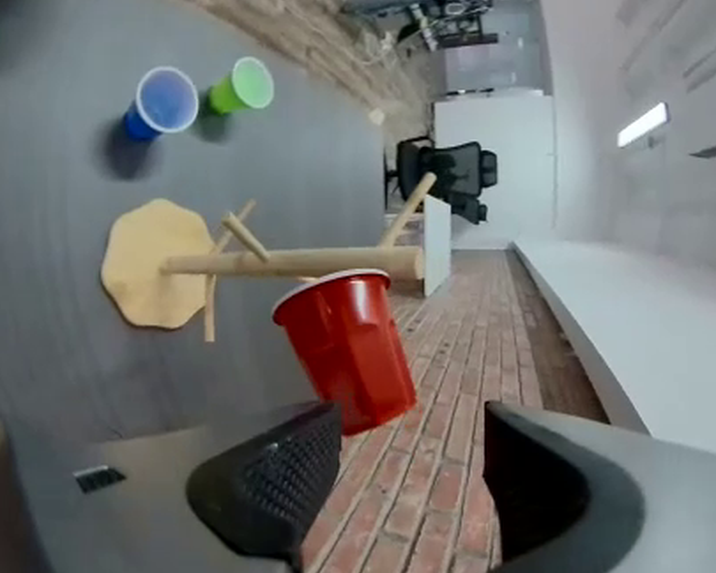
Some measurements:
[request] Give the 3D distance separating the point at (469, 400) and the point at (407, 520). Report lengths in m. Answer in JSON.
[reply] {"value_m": 0.375}
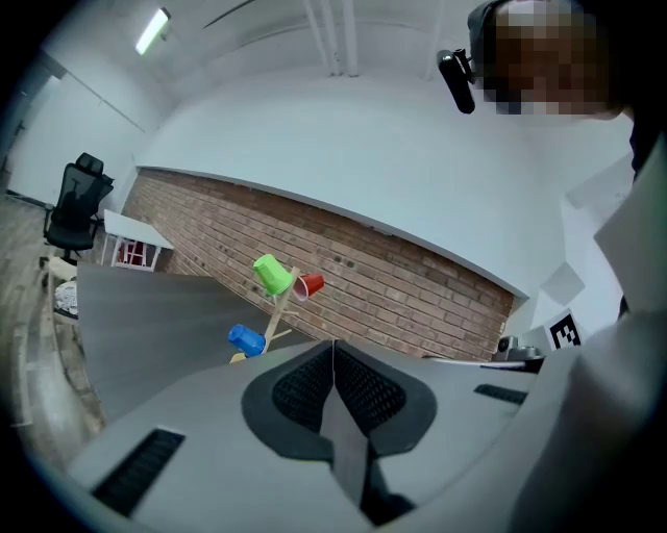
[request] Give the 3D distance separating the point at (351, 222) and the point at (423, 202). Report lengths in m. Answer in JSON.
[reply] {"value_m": 0.393}
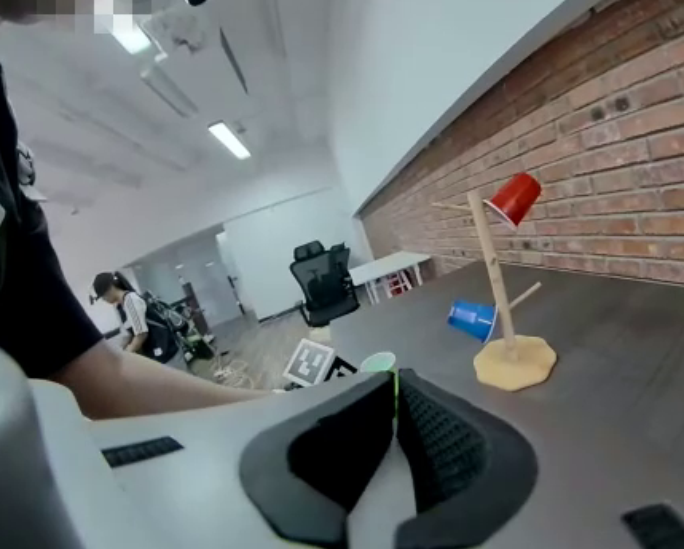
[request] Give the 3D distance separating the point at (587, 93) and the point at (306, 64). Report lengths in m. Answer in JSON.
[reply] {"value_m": 3.036}
